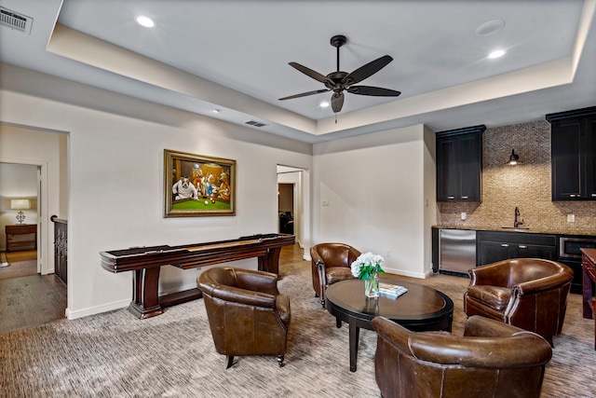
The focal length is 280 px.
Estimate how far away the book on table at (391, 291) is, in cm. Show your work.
Opposite edges: (379, 285), (407, 291)
Physical size: about 30.2 cm
Apparent size = sqrt((407 - 379)^2 + (291 - 285)^2) = 29 px
Depth = focal length * physical size / apparent size = 280 * 30.2 / 29 = 291.6 cm
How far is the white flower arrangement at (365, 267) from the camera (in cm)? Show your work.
Opposite edges: (350, 266), (382, 266)
Physical size: about 31.0 cm
Apparent size = 382 - 350 = 32 px
Depth = focal length * physical size / apparent size = 280 * 31.0 / 32 = 271.2 cm
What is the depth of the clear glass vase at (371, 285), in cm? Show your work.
Opposite edges: (375, 273), (375, 298)
Physical size: about 24.6 cm
Apparent size = 298 - 273 = 25 px
Depth = focal length * physical size / apparent size = 280 * 24.6 / 25 = 275.5 cm
